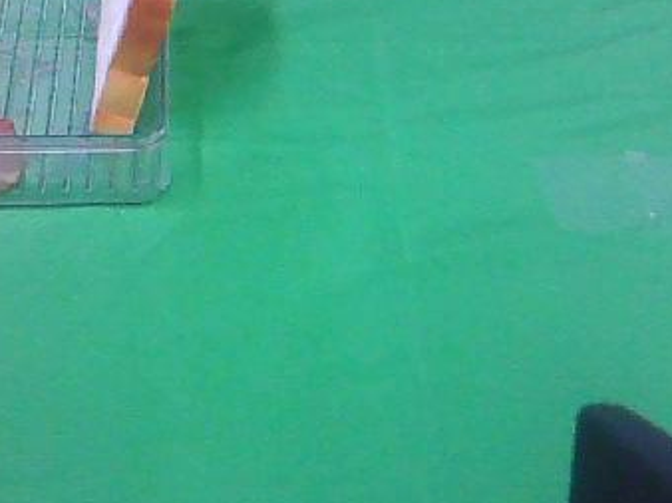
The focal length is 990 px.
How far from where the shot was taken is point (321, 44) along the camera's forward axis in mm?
537

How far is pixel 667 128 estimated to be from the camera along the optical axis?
51.9 centimetres

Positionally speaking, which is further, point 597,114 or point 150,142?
point 597,114

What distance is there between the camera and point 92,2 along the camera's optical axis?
542mm

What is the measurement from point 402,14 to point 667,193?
0.172 meters

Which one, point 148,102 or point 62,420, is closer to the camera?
point 62,420

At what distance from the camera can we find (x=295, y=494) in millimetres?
375

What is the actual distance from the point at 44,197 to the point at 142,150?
0.053 metres

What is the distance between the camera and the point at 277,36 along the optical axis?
0.539 metres

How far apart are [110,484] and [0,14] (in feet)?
0.937

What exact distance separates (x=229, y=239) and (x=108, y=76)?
94 mm

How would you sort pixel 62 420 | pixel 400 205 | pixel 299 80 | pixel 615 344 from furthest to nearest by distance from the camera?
pixel 299 80 > pixel 400 205 > pixel 615 344 > pixel 62 420

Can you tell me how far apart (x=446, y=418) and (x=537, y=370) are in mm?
46

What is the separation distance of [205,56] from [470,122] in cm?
14.2

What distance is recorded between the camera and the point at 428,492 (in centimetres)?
38.2

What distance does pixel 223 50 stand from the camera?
1.732ft

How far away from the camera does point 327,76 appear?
522 mm

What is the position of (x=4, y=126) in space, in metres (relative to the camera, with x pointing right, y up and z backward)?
(-0.153, 0.058, -0.448)

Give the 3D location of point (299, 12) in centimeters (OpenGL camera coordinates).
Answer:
(-2.1, 13.3, -55.2)

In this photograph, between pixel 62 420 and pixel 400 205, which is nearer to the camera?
pixel 62 420

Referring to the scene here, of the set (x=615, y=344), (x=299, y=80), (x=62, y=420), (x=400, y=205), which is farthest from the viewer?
(x=299, y=80)

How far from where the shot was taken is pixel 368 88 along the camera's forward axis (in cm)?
51.9

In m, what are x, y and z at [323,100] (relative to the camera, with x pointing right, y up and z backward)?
(-0.007, 0.078, -0.510)
